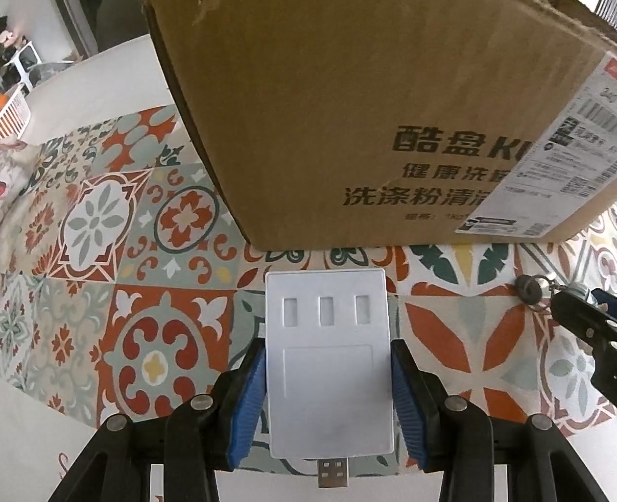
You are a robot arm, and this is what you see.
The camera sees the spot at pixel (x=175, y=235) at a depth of 7.5 inches.
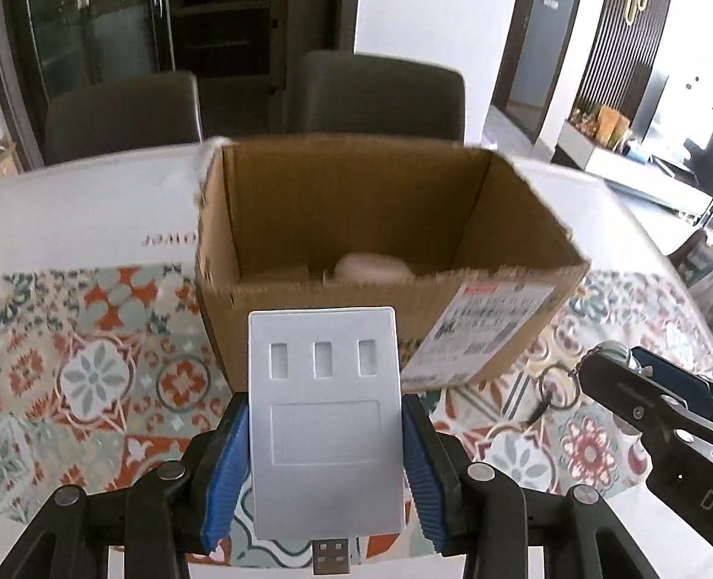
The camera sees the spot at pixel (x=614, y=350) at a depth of 5.0 inches.
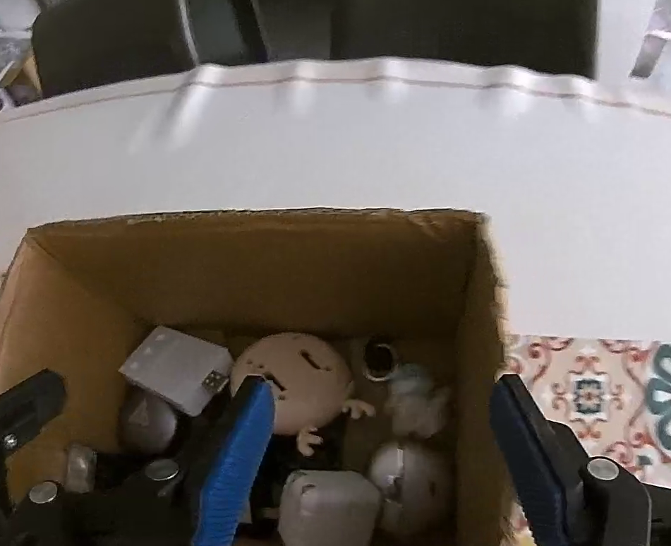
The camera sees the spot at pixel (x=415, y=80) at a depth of 16.3 inches.
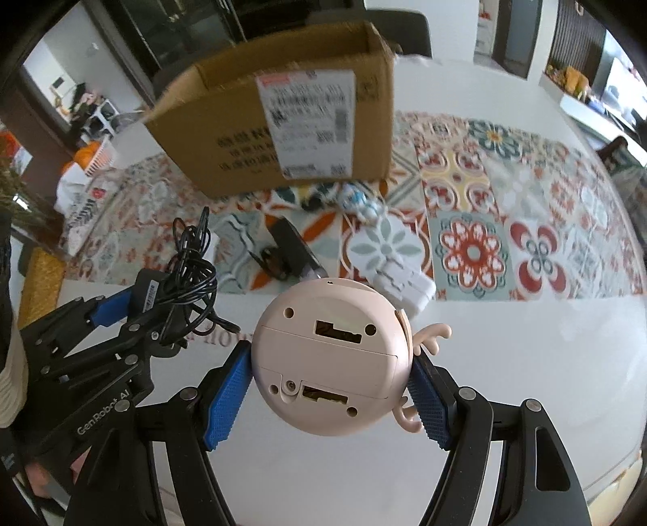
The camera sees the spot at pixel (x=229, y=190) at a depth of 11.0 inches.
